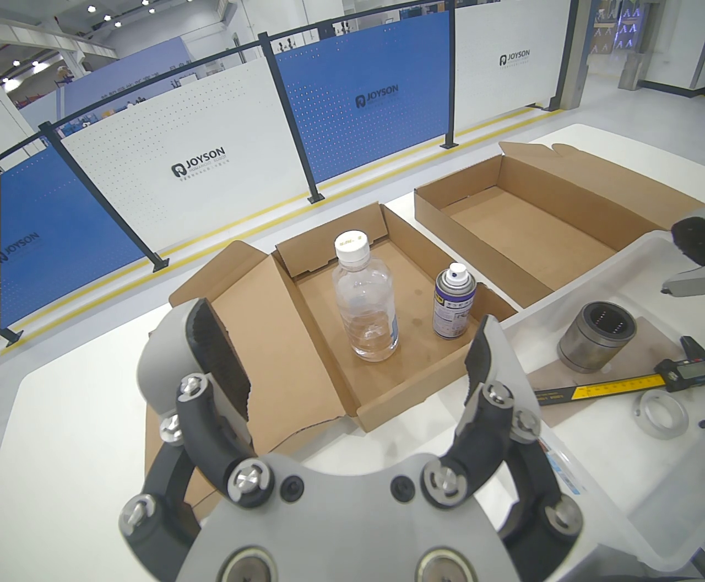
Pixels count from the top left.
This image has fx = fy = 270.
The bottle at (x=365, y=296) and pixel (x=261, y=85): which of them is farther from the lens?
Pixel (x=261, y=85).

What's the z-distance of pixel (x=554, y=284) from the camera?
37.6 centimeters.

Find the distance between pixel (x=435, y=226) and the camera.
47.5 centimeters.

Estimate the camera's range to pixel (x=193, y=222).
220.3 centimeters.

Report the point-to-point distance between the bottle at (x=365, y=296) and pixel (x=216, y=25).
326.5 centimeters.

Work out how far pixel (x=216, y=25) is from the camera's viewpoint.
211.1 centimeters.

